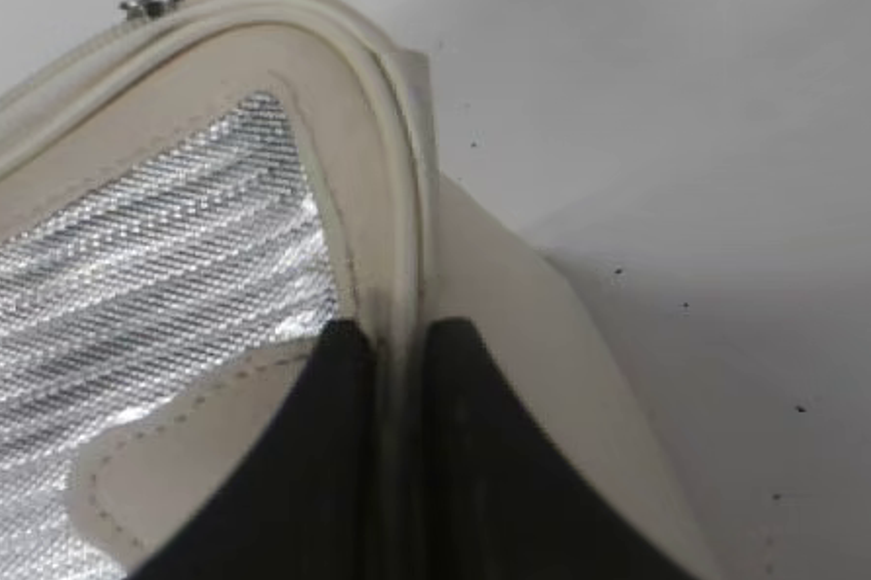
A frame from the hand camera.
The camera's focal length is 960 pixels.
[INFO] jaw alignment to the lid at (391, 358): 0.1 centimetres left and 1.0 centimetres up
